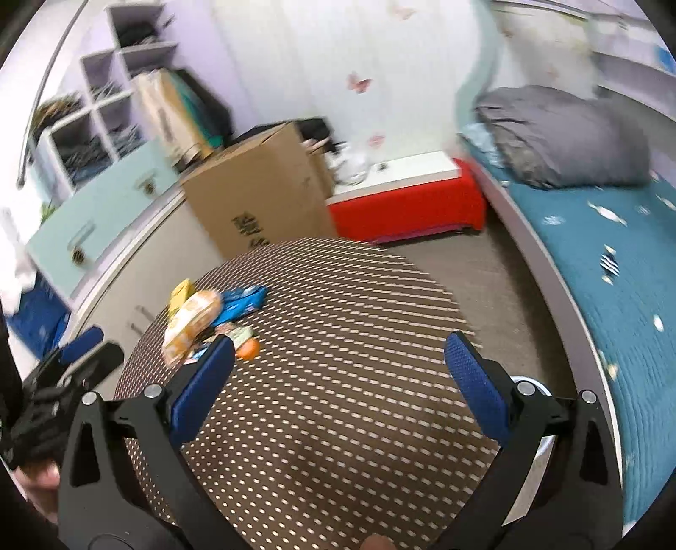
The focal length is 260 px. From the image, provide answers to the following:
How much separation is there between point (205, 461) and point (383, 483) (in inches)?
7.32

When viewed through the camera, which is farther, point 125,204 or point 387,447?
point 125,204

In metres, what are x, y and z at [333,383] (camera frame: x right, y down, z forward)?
(-0.004, 0.105, 0.239)

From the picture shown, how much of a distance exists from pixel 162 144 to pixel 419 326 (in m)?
1.21

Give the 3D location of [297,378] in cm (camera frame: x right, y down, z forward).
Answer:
(-4.2, 10.7, 25.4)

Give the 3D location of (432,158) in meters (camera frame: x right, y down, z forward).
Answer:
(0.517, -0.635, 1.264)

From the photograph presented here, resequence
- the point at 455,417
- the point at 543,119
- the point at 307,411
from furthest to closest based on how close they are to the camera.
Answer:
1. the point at 543,119
2. the point at 307,411
3. the point at 455,417

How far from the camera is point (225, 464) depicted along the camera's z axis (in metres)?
0.20

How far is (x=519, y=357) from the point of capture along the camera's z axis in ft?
2.51

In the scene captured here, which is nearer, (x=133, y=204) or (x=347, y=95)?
(x=133, y=204)

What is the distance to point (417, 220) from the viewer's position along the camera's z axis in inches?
49.70

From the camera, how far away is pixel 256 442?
21.0cm

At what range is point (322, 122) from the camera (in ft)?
3.92

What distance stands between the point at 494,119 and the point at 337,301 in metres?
1.15

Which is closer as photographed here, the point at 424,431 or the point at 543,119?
the point at 424,431

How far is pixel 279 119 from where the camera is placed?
4.229ft

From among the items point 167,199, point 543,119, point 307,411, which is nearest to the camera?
point 307,411

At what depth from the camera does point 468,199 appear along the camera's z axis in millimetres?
1136

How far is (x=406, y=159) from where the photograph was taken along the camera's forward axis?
1.34 m

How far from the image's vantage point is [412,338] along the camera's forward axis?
0.24 meters

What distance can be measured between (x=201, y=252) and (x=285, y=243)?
73.3cm

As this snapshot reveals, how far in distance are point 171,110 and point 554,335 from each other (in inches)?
73.40

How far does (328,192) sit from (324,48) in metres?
0.81
